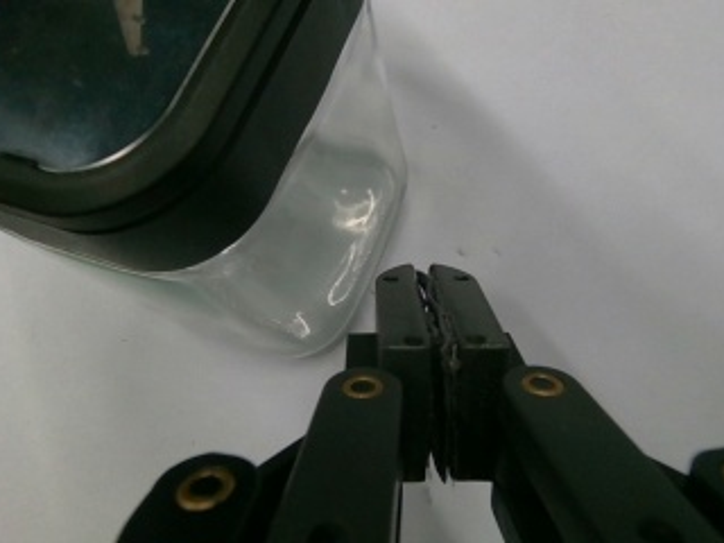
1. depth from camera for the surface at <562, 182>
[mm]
145 millimeters
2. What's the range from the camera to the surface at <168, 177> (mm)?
75 millimeters
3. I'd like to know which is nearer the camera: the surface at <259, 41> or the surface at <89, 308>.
The surface at <259, 41>
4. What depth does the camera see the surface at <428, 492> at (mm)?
121 millimeters
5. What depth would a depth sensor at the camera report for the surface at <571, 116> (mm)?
153 millimeters
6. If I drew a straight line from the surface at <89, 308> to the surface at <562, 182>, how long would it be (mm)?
153 millimeters
